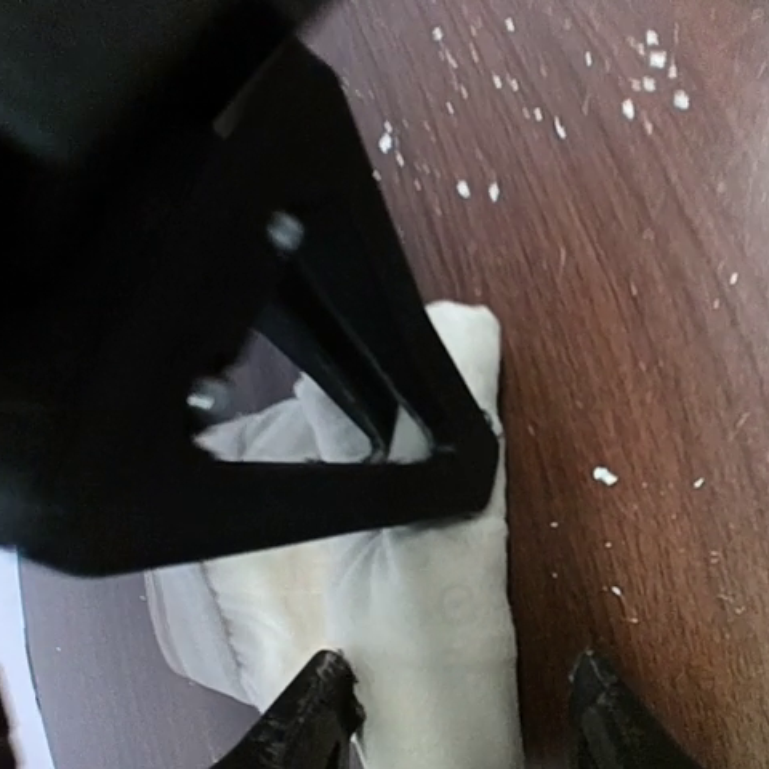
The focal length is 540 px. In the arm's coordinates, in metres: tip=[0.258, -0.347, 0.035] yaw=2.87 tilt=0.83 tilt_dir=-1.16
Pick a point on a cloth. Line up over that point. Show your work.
Cloth: at (409, 599)
Spot straight below the gripper: (459, 680)
Offset right in the picture ~ -0.009 m
Offset up in the picture ~ 0.016 m
Picture right, in the arm's axes = (cos(yaw), sin(yaw)) = (cos(2.87), sin(2.87)) = (-0.963, 0.268)
Picture up, in the arm's axes = (-sin(yaw), cos(yaw)) = (-0.268, -0.963)
Move = offset right * picture right + offset up * picture up = -0.009 * (-0.963, 0.268) + 0.016 * (-0.268, -0.963) = (0.004, -0.018) m
New position = tip + move = (0.258, -0.347) + (0.004, -0.018) = (0.262, -0.365) m
Distance to move = sqrt(0.004**2 + (-0.018)**2) = 0.018 m
Lined up before the move (within 0.02 m)? 0.018 < 0.02, so yes
